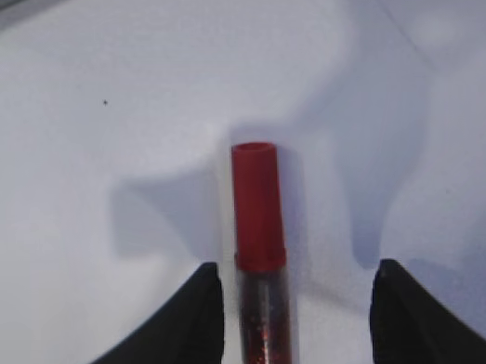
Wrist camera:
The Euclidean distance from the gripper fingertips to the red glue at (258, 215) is 19 mm.
